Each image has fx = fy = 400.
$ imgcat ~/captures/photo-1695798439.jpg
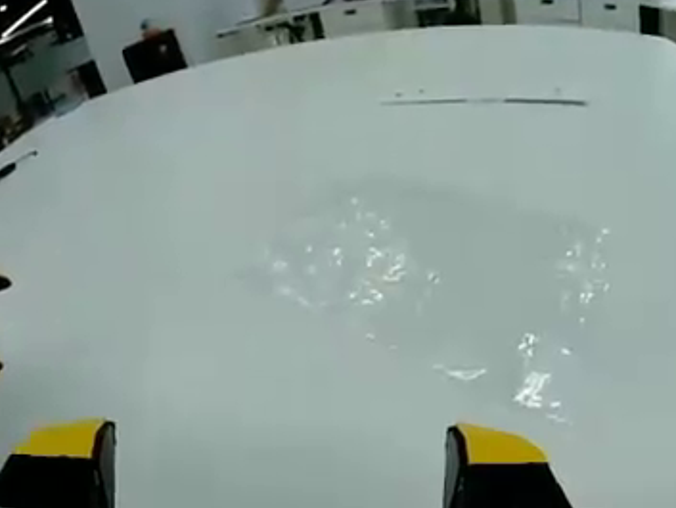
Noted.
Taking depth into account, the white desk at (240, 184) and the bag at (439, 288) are 10.3 inches apart.
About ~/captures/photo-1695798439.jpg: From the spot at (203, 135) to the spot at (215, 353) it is 17.7 inches.
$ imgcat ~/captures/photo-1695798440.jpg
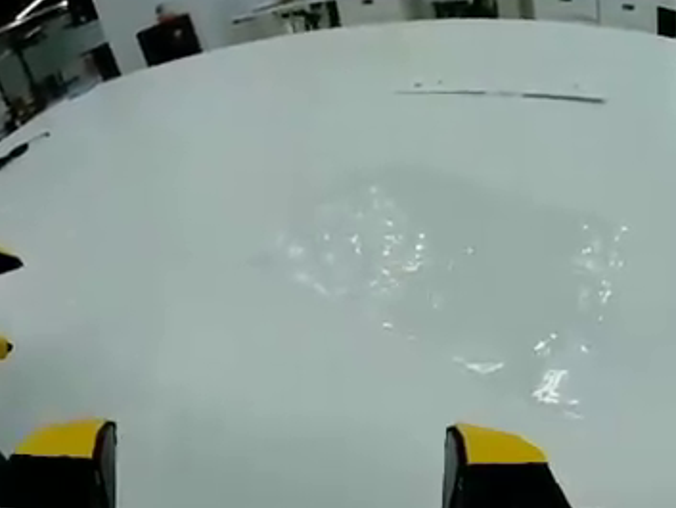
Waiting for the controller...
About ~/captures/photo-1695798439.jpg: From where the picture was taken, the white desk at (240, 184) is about 16.8 inches away.
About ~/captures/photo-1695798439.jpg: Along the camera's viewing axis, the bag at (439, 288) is 10.1 inches out.
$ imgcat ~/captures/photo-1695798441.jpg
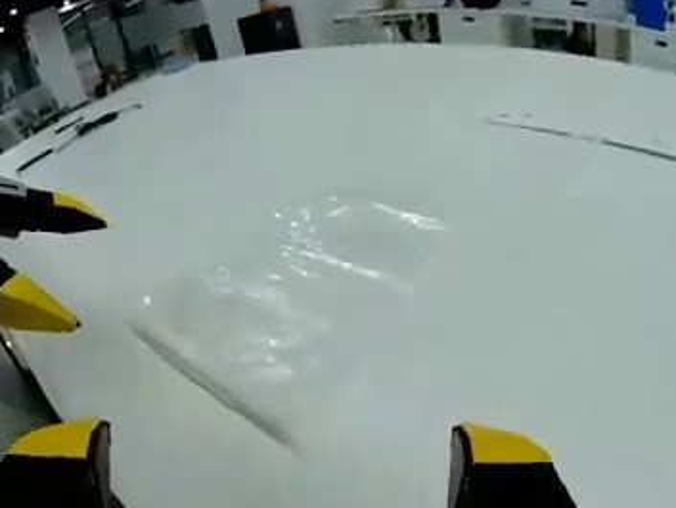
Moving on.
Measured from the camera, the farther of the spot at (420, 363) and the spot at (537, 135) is the spot at (537, 135).
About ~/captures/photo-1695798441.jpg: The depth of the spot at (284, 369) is 9.7 inches.
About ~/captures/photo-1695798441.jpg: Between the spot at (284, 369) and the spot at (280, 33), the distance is 99.3 inches.
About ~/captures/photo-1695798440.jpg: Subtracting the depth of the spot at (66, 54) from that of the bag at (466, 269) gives -145.3 inches.
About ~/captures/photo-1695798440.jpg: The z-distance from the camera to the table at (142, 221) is 15.1 inches.
